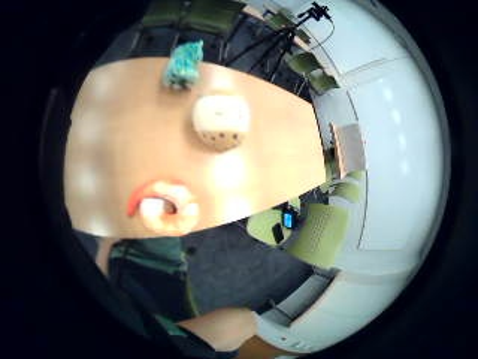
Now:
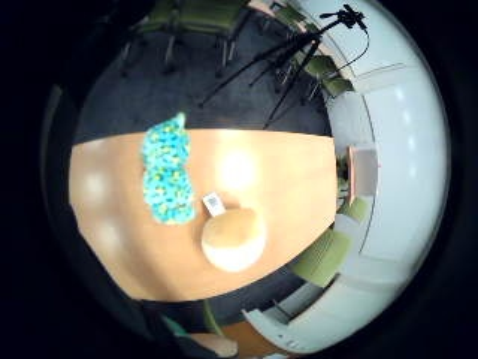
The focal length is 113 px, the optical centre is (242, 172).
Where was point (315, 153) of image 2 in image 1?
[293, 105]
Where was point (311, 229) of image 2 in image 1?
[301, 172]
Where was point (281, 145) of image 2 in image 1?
[261, 87]
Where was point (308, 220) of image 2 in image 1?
[296, 158]
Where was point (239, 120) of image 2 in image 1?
hidden
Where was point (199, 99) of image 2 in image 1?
hidden
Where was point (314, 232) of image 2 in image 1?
[306, 178]
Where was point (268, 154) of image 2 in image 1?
[251, 88]
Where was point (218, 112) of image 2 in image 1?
hidden
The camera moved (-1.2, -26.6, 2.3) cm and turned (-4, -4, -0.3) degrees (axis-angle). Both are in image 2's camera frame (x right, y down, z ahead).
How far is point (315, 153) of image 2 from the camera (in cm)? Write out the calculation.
In image 1: (293, 105)
Lens distortion: too large to triangulate
Depth by eye ≈ 37.9 cm
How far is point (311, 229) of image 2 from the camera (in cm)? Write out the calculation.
In image 1: (301, 172)
Lens distortion: too large to triangulate
Depth by eye ≈ 38.8 cm
